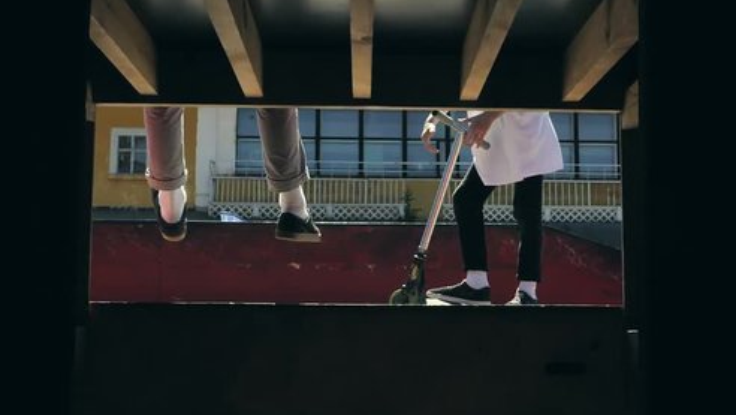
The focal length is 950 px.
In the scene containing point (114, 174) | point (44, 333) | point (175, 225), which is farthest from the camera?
point (114, 174)

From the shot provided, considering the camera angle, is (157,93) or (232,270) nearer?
(157,93)

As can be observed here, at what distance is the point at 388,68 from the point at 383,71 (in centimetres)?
2

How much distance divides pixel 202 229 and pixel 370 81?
11.5 ft

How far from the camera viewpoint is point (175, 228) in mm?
5597

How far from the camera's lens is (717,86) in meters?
1.63

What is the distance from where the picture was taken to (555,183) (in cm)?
2616

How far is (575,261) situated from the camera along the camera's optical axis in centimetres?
707

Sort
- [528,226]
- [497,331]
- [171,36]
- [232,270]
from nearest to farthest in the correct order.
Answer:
[497,331], [171,36], [528,226], [232,270]

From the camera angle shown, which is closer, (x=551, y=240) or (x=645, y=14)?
(x=645, y=14)

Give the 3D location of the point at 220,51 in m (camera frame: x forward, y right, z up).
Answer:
(3.84, -0.59, 0.63)

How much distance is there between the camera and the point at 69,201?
1.65m

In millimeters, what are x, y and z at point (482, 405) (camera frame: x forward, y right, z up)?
(3017, 366, -631)

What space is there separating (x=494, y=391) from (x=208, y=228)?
4.13 meters

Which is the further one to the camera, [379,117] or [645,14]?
[379,117]

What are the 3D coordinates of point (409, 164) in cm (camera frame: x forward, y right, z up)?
(2654, 116, 122)

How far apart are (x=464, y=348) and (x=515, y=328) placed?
176mm

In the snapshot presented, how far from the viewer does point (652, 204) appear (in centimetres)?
162

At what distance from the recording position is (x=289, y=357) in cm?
303

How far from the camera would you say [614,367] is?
3069mm

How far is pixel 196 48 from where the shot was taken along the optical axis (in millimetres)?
3859

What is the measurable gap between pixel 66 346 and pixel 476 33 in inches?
83.3

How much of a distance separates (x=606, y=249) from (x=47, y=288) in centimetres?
592
